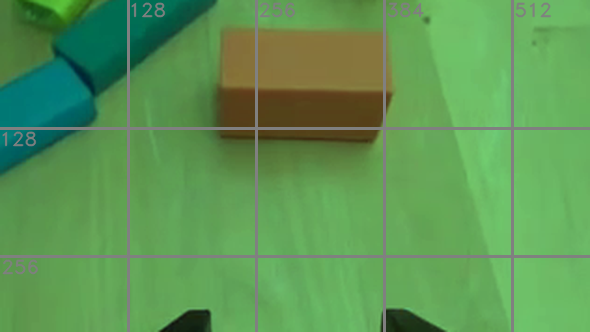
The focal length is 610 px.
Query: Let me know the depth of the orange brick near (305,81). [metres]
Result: It's about 0.215 metres away.
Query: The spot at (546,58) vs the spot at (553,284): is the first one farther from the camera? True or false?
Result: True.
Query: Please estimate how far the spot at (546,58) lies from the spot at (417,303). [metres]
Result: About 0.129 metres.
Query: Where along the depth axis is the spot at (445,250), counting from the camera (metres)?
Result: 0.218 metres, roughly.
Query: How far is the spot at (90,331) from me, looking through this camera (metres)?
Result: It's about 0.189 metres away.
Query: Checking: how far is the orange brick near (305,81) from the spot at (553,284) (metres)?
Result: Around 0.111 metres, point to point.
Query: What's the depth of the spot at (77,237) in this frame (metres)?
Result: 0.206 metres, roughly.
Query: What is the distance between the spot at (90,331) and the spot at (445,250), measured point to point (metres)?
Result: Around 0.125 metres.
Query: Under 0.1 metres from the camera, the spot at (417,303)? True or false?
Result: False.
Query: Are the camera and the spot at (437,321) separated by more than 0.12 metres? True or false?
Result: True.
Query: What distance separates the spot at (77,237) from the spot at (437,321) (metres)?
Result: I'd say 0.127 metres.
